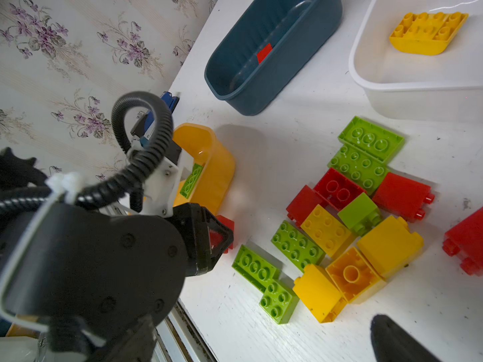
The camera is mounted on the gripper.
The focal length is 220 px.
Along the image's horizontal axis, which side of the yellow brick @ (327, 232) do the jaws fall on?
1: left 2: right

1

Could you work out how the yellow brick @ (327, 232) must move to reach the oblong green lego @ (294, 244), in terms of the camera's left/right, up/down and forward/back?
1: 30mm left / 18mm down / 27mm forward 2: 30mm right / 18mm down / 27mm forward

1

